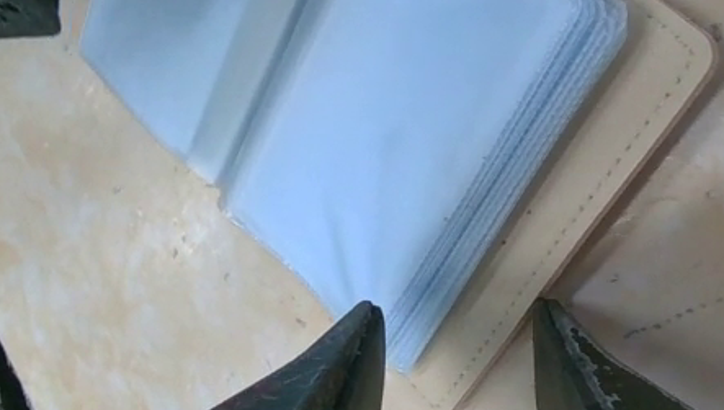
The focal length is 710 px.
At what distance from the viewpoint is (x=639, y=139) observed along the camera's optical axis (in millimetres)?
124

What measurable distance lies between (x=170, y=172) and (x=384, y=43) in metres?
0.092

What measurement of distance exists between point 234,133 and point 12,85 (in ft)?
0.389

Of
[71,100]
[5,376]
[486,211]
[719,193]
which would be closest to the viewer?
[719,193]

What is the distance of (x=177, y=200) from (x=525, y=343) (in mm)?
115

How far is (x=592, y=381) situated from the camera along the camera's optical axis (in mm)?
93

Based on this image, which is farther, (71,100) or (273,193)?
(71,100)

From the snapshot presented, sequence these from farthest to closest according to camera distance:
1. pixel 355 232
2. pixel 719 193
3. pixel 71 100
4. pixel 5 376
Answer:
pixel 5 376 → pixel 71 100 → pixel 355 232 → pixel 719 193

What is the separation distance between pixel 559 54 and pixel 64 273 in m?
0.200

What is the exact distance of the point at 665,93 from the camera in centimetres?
12.1

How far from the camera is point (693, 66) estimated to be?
0.385 ft

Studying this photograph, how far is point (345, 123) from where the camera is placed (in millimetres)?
161

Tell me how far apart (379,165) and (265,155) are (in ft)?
0.115

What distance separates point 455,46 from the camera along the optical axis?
14.1 cm

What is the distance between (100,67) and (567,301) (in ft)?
0.499

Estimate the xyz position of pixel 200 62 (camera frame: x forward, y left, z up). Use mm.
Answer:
(191, 40, 36)

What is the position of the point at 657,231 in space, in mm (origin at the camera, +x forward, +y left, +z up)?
(129, -57, -5)

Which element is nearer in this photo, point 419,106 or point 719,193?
point 719,193

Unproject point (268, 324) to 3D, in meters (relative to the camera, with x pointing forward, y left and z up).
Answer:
(0.201, 0.025, -0.033)

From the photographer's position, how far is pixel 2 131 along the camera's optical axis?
0.893ft

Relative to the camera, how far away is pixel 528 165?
0.134m

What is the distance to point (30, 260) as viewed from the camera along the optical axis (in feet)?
0.903

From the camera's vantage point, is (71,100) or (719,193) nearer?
(719,193)
